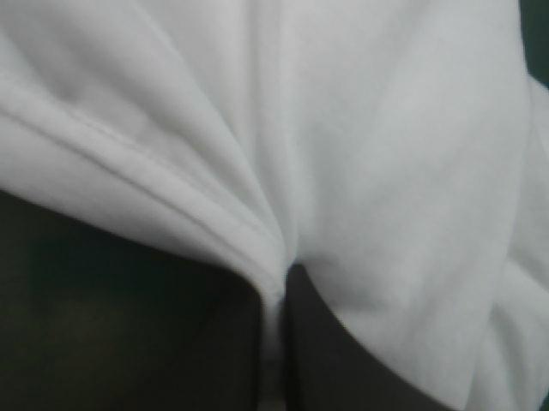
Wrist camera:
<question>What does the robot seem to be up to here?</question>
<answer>It seems to be gripping or handling a piece of white fabric.</answer>
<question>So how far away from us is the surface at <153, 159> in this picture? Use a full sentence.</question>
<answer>Judging by eye, the surface at <153, 159> is 9.9 cm from the camera.</answer>
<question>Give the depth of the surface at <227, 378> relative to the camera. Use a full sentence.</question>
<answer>The camera is separated from the surface at <227, 378> by 6.6 cm.</answer>
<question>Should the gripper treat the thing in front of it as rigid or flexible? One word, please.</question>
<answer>Flexible</answer>
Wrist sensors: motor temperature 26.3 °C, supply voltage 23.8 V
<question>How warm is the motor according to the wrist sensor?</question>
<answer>The motor temperature reads 26.3 °C.</answer>
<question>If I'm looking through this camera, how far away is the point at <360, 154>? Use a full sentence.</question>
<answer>The scene depth at the point at <360, 154> is 11.7 cm.</answer>
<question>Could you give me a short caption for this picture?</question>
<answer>A blurry close-up of soft white fabric hanging in folds against a dark background.</answer>
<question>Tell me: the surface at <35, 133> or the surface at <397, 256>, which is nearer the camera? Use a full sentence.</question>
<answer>Looking at the surface at <35, 133> and the surface at <397, 256>, the camera sits closer to the surface at <35, 133>.</answer>
